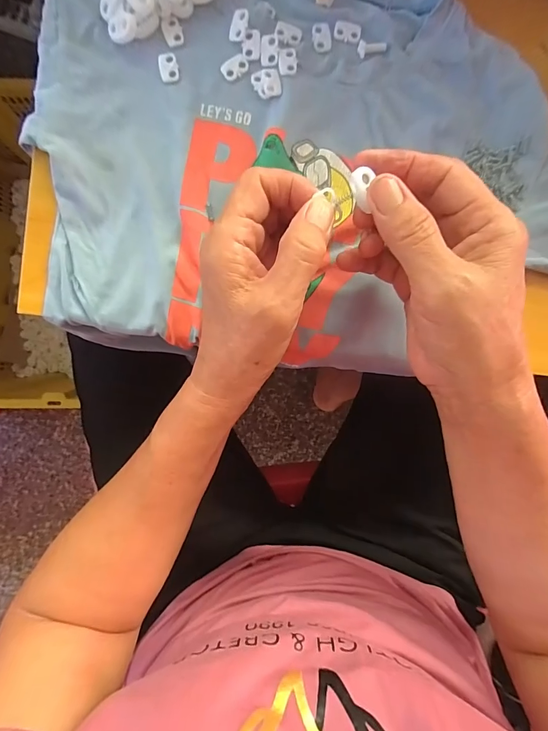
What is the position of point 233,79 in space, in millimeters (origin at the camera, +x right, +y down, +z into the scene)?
(-28, -199, 256)

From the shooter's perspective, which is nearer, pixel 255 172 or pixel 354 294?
pixel 255 172

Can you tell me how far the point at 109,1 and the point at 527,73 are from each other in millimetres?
282

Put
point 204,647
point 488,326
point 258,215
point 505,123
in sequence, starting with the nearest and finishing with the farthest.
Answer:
point 488,326 < point 258,215 < point 204,647 < point 505,123

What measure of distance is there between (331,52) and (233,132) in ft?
0.290

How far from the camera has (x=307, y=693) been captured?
198mm

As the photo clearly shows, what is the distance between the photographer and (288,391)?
806 millimetres

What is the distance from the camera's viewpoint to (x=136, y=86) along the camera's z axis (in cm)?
25.4

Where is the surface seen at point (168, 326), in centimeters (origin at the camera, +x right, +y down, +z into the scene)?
(-7.4, -2.8, 25.8)

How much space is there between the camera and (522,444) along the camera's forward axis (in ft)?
0.637

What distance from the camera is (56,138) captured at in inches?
9.65

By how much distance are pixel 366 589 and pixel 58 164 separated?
406mm

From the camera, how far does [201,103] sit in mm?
256

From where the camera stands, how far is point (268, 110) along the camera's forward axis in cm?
25.7

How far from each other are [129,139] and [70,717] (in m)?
0.355

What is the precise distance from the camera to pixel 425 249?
0.568 feet

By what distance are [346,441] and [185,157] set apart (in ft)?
1.114

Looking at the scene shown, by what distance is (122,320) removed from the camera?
0.852 ft

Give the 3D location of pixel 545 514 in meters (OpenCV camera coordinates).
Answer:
(0.158, 0.087, 0.215)

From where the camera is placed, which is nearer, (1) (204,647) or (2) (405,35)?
(1) (204,647)

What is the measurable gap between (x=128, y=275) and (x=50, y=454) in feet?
2.310

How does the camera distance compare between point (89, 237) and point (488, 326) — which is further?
point (89, 237)

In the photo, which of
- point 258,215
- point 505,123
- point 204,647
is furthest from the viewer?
point 505,123
